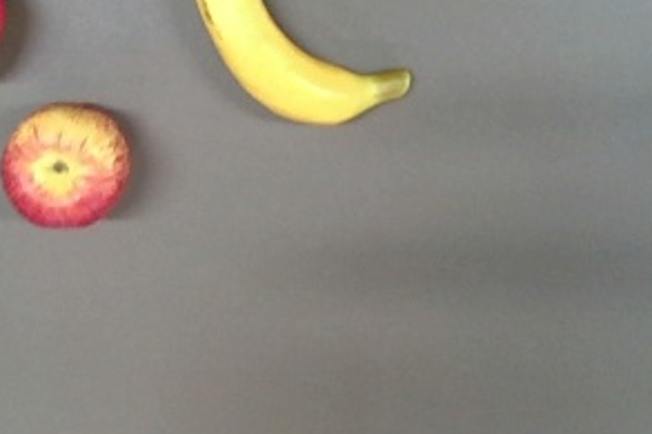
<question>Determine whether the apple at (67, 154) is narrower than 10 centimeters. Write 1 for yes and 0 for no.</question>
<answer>1</answer>
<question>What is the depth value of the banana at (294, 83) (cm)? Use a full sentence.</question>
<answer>Seen from the camera, the banana at (294, 83) lies at a depth of 49.7 centimeters.</answer>
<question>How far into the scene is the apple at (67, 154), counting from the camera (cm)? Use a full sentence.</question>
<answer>The apple at (67, 154) is at a depth of 48.2 centimeters.</answer>
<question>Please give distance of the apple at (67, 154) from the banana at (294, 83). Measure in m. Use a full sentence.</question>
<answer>The distance from the apple at (67, 154) to the banana at (294, 83) is 0.135 meters.</answer>
